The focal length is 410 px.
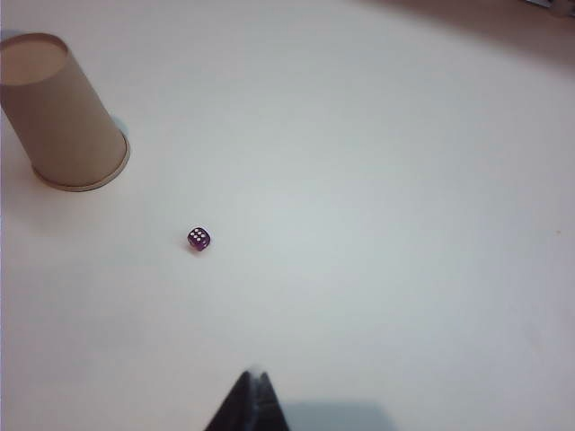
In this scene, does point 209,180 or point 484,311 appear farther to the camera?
point 209,180

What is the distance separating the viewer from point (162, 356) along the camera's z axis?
0.844 feet

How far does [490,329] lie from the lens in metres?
0.28

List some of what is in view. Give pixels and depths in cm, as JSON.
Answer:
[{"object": "purple die", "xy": [199, 237], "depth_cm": 29.0}]

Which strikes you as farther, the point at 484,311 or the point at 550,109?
the point at 550,109

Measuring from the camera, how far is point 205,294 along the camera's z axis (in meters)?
0.28

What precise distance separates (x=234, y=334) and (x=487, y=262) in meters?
0.19

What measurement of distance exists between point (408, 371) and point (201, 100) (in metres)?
0.28

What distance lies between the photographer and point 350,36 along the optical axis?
17.43 inches

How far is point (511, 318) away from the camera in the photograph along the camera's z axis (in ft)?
0.93

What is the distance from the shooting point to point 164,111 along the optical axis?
1.213 feet

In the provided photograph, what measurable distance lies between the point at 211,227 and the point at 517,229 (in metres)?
0.24

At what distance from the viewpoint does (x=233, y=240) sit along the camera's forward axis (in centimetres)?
30.4

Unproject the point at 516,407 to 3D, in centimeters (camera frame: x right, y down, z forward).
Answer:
(13.8, 11.9, 25.2)

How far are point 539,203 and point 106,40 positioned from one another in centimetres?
43.3

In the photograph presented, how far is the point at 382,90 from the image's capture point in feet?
1.31

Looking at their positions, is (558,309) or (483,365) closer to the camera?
(483,365)

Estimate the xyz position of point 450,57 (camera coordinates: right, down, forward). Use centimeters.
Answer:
(16.6, -16.6, 43.2)
